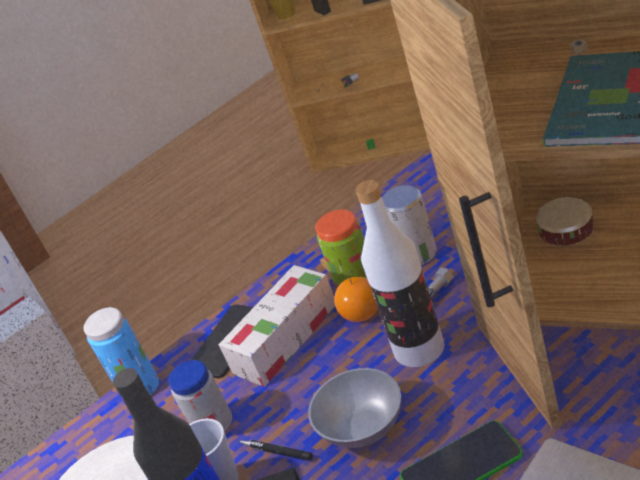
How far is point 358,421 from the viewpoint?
1416mm

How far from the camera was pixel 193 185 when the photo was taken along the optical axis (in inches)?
152.20

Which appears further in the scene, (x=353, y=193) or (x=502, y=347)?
(x=353, y=193)

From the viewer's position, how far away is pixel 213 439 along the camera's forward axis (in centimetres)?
139.4

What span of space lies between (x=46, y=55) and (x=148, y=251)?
0.821 meters

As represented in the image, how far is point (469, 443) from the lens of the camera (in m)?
1.325

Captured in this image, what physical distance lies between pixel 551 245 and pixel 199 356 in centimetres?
57.7

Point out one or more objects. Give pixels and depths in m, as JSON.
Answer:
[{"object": "jar", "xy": [341, 245], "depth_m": 1.580}]

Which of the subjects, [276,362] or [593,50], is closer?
[593,50]

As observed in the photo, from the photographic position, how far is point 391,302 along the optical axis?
1.395 m

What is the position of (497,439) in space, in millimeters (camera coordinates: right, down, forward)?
(230, 258, 1317)

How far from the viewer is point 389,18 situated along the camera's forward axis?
11.337 feet

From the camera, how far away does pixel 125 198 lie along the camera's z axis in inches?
154.97

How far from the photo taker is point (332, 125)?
3.737 metres

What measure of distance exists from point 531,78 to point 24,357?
190.6cm

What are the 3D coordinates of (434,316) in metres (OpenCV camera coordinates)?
(0.163, 0.109, 1.446)

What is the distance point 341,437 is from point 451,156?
0.435 m

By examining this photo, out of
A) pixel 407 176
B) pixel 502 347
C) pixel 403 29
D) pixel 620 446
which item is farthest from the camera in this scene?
pixel 407 176
